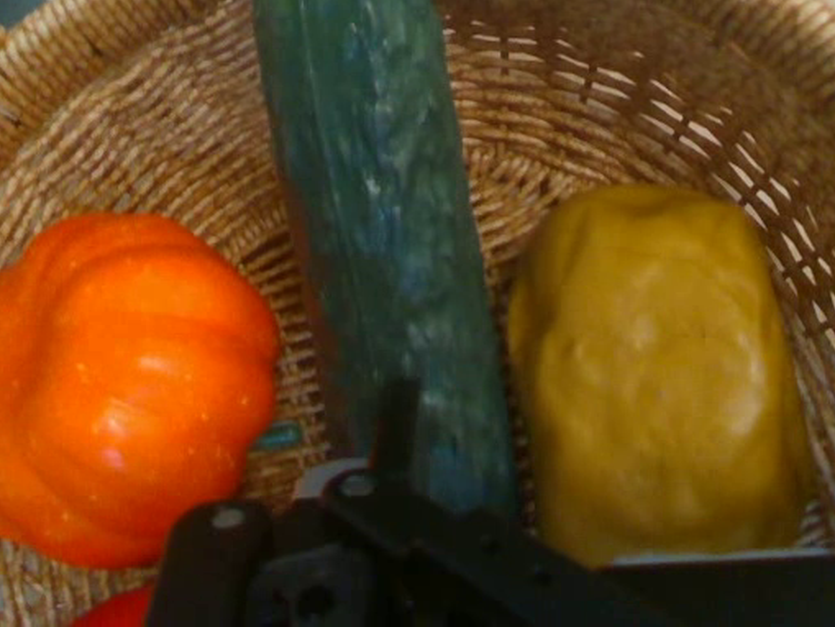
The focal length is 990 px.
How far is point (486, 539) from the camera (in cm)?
11.1
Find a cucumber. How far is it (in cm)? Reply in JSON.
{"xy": [383, 192], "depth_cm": 18.5}
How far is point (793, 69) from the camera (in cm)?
19.2
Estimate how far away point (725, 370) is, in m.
0.189
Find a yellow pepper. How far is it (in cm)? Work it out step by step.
Location: (653, 365)
Endpoints: (516, 398), (791, 350)
Size in the image = √((791 − 516)² + (398 − 350)²) = 279 px
True size ≈ 5.5 cm
Distance = focal length × true size ÷ size in the image = 990 × 5.5 ÷ 279 = 19.5 cm
